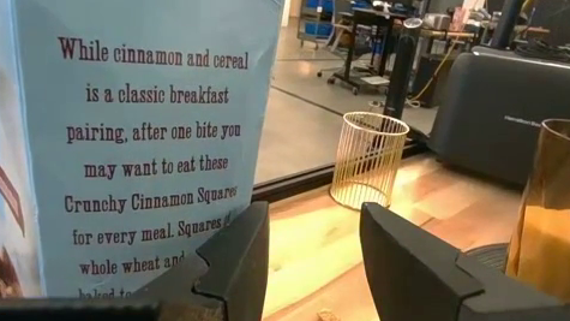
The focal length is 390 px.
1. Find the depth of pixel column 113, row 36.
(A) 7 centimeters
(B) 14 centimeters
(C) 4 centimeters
A
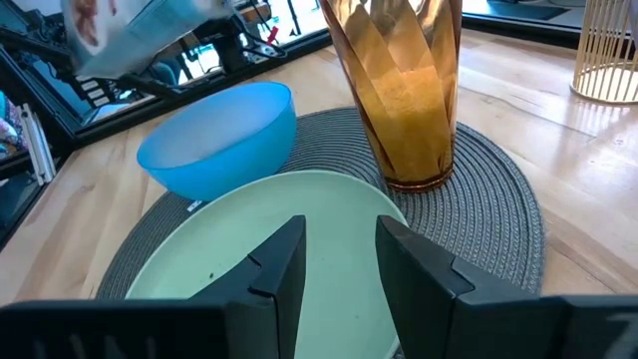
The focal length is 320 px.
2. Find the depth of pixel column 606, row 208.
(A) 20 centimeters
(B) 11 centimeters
A
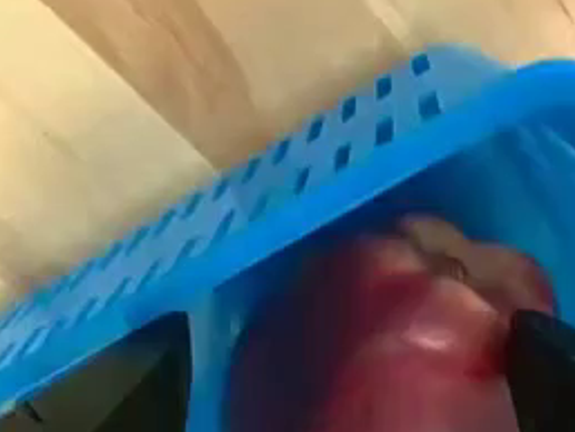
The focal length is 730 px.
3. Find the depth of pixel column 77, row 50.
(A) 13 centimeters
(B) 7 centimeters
A
